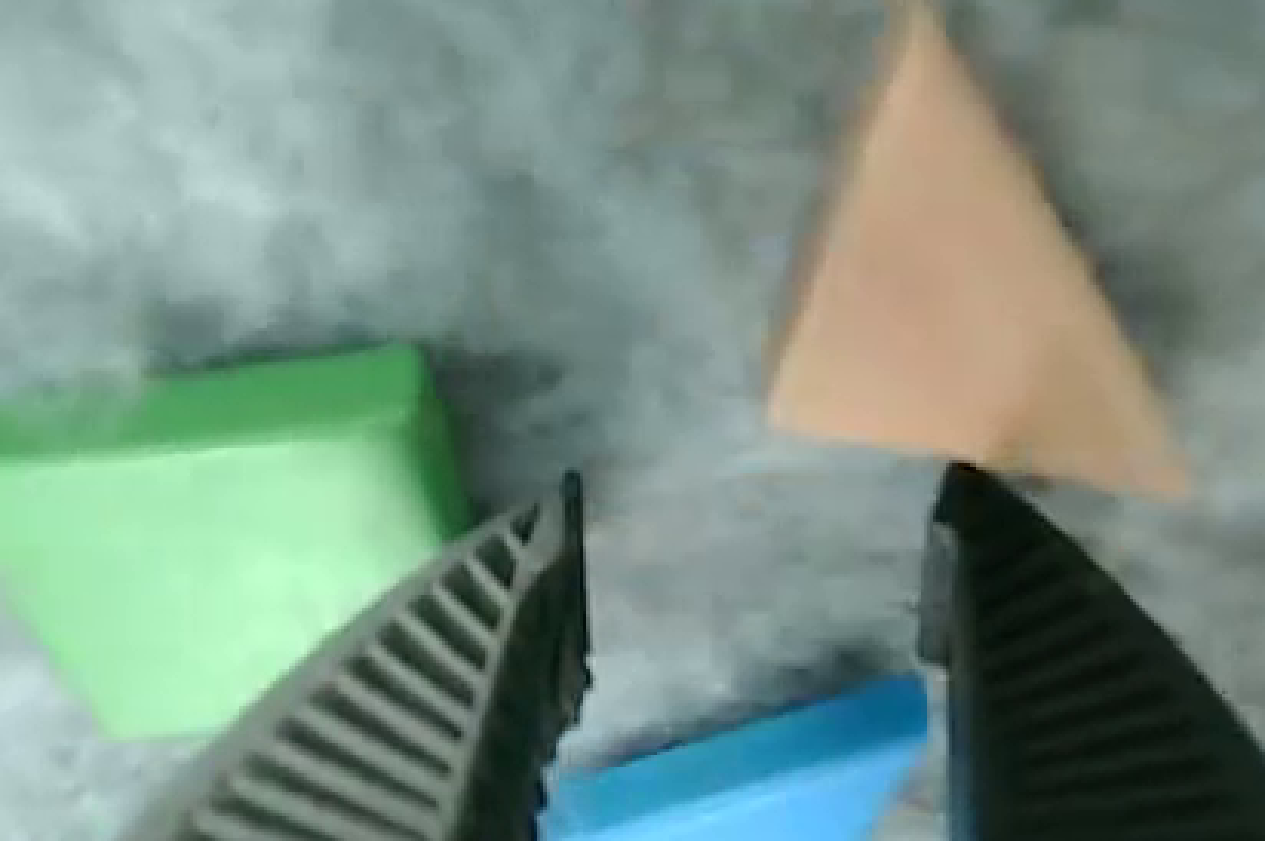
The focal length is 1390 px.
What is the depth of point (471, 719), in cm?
9.2
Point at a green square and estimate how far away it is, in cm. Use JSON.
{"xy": [182, 532], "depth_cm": 10.2}
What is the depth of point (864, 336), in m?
0.101
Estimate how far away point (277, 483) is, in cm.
9.9
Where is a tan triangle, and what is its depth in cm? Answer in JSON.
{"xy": [953, 333], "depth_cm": 10.0}
